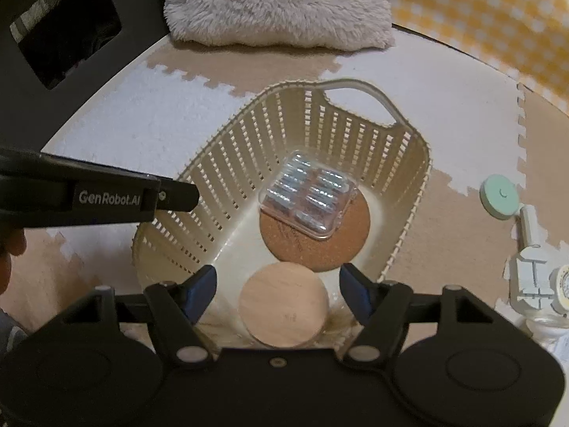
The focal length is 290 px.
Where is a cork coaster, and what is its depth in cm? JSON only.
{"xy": [320, 255], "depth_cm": 23.8}
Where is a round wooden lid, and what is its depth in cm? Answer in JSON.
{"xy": [283, 304], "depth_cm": 12.5}
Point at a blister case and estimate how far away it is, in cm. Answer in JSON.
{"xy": [307, 198], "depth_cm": 24.8}
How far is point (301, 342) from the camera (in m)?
0.115
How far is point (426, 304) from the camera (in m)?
0.080
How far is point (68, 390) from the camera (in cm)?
3.6
